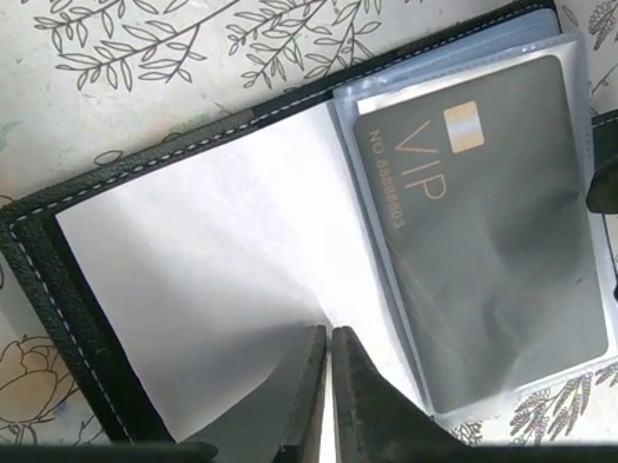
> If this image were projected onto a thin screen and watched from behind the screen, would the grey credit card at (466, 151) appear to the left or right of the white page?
Left
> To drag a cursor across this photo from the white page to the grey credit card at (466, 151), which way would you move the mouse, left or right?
Right
